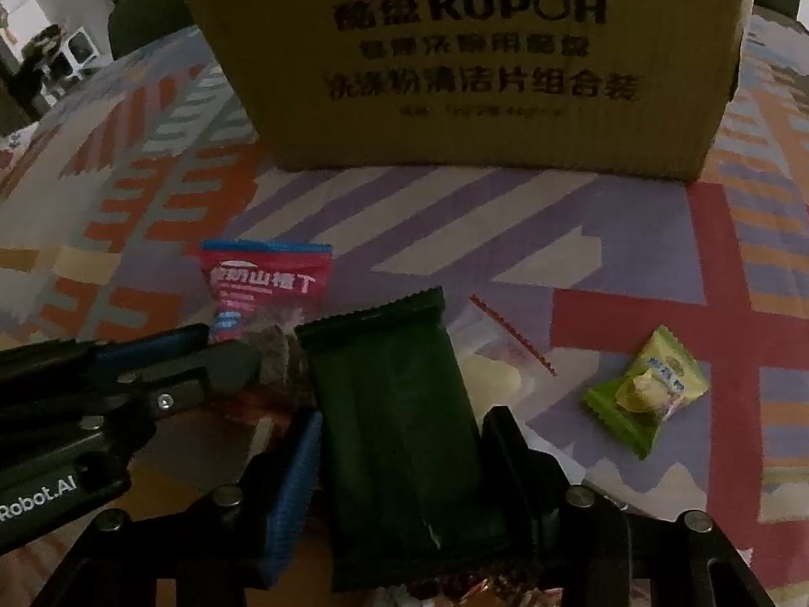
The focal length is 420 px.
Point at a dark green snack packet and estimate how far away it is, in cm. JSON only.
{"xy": [414, 506], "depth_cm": 10.0}
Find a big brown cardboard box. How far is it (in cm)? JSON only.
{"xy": [485, 5], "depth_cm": 12.0}
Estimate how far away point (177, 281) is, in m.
0.208
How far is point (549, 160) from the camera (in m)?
0.183
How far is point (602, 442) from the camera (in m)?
0.125
